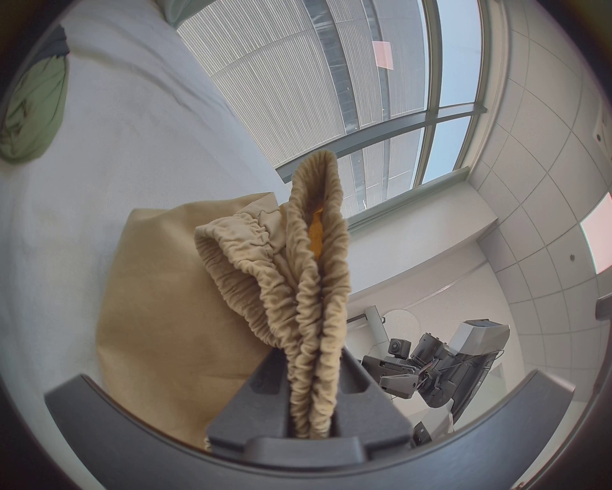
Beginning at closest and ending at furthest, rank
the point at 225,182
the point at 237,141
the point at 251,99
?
the point at 225,182 → the point at 237,141 → the point at 251,99

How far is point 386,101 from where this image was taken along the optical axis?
1014 millimetres

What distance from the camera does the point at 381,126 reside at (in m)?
1.169

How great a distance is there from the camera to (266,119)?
37.34 inches

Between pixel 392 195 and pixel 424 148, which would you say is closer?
pixel 424 148

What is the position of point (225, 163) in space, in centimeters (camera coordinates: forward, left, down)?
(41.7, 23.2, -23.7)

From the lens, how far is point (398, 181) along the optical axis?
180.7cm

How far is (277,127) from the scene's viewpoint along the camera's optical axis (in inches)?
40.46

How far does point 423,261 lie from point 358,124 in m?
1.652

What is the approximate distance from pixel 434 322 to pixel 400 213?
1.743 m

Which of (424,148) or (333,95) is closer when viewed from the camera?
(333,95)

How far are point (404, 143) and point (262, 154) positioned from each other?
1.397m

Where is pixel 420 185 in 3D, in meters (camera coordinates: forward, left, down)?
(1.855, -1.523, -0.793)

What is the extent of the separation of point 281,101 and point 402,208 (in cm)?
183.2

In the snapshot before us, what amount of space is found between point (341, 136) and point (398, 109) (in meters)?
0.602

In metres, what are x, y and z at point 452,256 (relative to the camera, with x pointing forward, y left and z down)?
(2.135, -2.381, 0.184)

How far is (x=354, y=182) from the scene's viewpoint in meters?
1.641

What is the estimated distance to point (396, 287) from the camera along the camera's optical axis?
2.299m

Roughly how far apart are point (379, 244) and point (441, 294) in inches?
56.11

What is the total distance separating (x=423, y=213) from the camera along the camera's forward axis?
184.3 cm

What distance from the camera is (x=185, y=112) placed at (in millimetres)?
281

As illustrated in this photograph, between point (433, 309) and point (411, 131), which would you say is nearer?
point (411, 131)

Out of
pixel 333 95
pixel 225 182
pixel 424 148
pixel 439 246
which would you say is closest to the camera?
pixel 225 182
